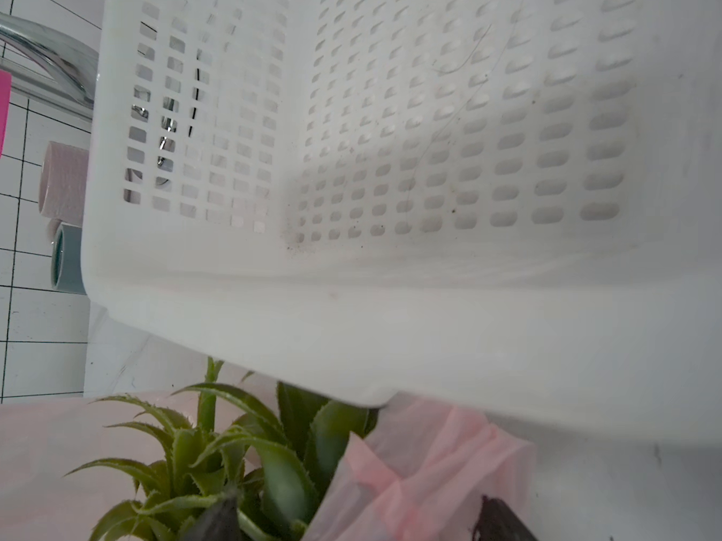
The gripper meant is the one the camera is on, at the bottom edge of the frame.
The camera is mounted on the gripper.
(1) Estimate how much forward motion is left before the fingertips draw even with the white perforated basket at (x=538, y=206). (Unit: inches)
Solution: 2.8 inches
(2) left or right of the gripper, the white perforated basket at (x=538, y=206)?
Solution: Right
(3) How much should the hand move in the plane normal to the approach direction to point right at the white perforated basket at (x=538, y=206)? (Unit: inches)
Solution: 2.5 inches right, then 2.5 inches up
